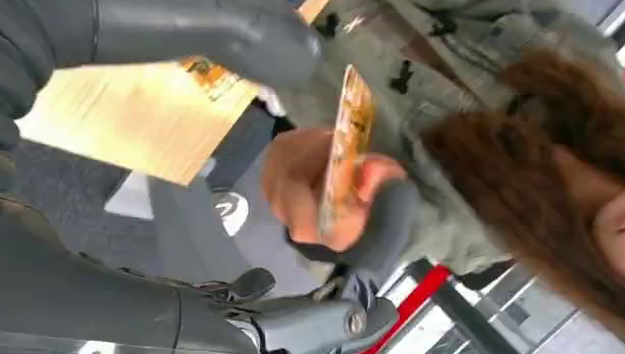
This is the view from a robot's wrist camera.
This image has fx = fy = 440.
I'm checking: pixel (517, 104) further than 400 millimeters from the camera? yep
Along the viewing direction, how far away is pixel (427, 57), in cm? approximately 73.6 centimeters
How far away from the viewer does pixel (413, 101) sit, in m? approximately 0.726 meters
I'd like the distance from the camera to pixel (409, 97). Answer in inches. approximately 28.7 inches
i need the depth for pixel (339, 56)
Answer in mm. approximately 773 millimeters
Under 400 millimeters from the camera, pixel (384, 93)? nope
